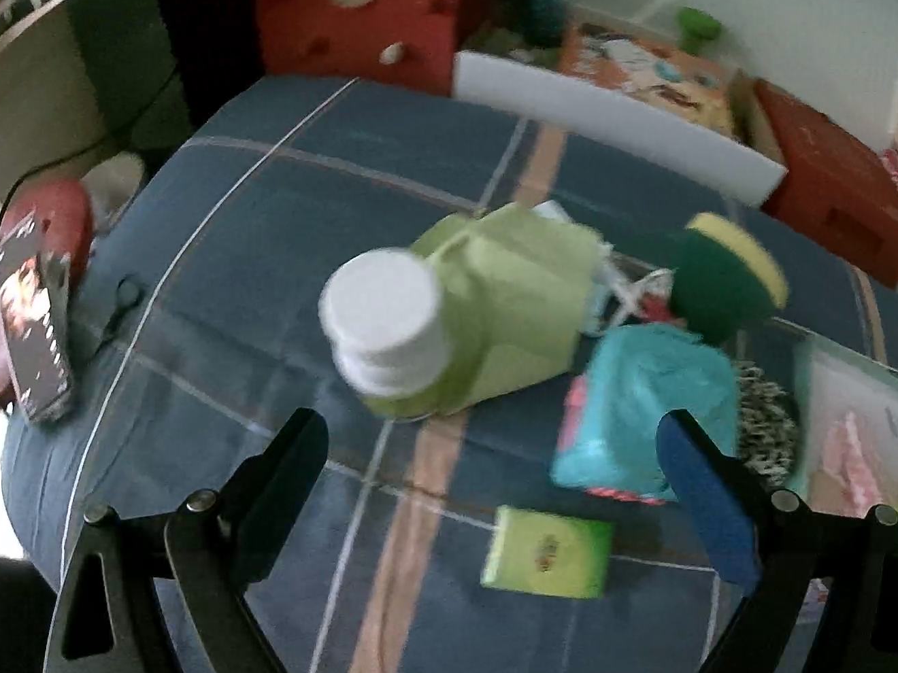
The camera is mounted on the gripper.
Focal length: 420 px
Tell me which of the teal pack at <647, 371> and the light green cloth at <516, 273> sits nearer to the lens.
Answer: the teal pack
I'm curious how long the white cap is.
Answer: 7 cm
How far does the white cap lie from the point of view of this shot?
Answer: 17 cm
